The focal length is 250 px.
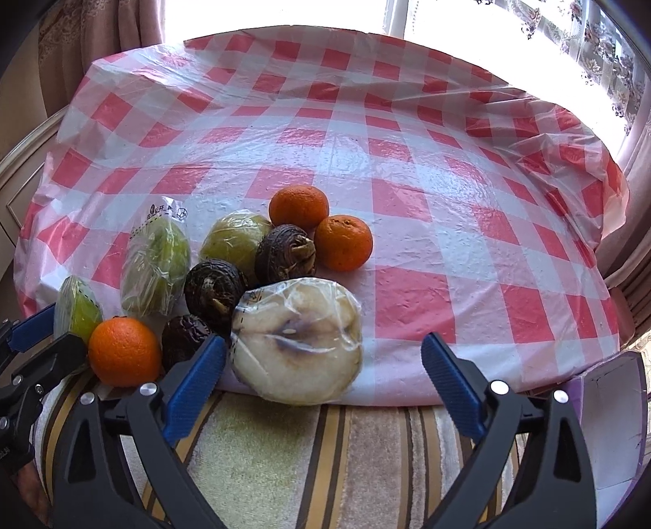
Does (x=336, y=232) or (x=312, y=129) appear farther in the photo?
(x=312, y=129)

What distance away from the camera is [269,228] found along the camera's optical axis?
16.1 cm

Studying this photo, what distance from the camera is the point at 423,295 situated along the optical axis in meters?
0.16

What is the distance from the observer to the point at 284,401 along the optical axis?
0.10 m

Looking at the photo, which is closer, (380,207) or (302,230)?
(302,230)

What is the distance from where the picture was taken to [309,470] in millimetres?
82

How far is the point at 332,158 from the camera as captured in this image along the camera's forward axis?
26.3cm

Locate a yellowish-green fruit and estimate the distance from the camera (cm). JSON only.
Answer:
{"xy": [232, 242], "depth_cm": 14.2}

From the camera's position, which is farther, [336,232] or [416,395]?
[336,232]

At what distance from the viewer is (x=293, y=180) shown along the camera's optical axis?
0.23 m

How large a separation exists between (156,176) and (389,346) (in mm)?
290

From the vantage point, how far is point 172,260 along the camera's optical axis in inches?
4.49

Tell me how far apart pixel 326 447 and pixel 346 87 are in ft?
1.81

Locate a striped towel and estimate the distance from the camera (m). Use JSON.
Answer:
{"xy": [285, 460], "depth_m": 0.086}

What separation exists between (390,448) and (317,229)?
13.3 cm

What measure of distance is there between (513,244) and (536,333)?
0.337 feet

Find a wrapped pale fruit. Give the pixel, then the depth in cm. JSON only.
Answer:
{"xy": [299, 338], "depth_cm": 10.3}

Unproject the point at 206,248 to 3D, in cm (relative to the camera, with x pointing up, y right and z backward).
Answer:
(1.0, -7.5, -14.6)

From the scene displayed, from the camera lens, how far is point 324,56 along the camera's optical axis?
1.355 feet

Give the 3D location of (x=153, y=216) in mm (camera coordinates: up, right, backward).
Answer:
(29, -103, -124)

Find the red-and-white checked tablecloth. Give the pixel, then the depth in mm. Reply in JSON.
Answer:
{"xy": [407, 162], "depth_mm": 278}

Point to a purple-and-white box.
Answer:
(611, 407)
